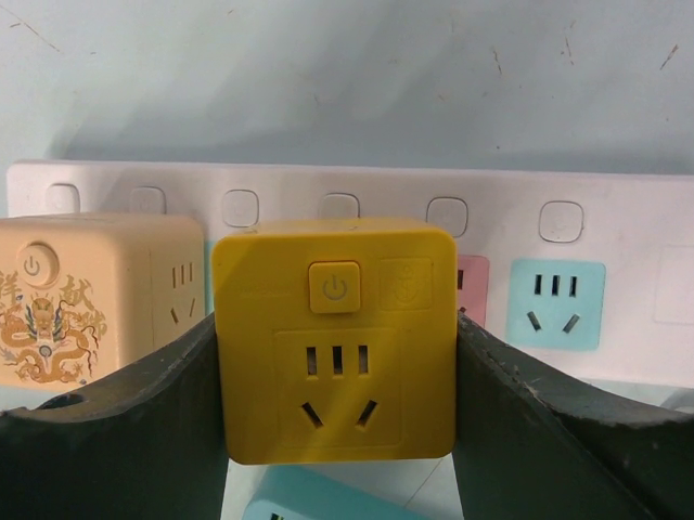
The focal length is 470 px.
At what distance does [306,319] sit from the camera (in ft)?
0.363

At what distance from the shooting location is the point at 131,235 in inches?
5.76

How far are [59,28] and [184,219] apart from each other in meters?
0.134

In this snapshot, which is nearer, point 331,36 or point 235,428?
point 235,428

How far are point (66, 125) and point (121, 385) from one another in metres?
0.204

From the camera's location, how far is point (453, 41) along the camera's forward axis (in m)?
0.201

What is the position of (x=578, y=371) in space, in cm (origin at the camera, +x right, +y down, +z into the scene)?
(8.9, 4.3, 17.9)

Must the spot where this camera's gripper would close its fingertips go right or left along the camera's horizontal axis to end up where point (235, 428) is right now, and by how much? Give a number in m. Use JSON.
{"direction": "left", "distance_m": 0.025}

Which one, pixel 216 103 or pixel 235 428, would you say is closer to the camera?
pixel 235 428

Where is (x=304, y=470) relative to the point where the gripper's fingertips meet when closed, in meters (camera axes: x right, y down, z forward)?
(-0.019, 0.088, 0.082)

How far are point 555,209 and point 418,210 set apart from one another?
0.166ft

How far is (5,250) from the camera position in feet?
0.472

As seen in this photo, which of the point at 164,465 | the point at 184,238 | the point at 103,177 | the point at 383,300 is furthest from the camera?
the point at 103,177

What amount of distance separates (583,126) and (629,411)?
0.161 meters

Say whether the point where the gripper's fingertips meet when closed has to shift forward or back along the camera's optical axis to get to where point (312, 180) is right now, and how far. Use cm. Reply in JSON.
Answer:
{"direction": "forward", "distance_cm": 3.8}

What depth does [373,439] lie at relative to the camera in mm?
114

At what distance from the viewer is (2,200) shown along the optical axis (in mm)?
244

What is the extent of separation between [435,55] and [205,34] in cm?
10.7

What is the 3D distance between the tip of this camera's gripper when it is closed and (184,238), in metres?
0.070

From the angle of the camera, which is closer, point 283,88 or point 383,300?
point 383,300

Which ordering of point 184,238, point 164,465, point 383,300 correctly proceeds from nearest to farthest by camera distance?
point 164,465
point 383,300
point 184,238

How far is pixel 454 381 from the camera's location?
4.66 inches

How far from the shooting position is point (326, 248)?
0.358 feet

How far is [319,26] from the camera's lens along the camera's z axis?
209 mm

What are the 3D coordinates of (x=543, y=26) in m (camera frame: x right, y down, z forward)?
(0.082, -0.097, 0.195)

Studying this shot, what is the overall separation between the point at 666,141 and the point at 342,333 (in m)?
0.169

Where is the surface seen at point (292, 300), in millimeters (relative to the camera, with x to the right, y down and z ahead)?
(-13, 10, 110)
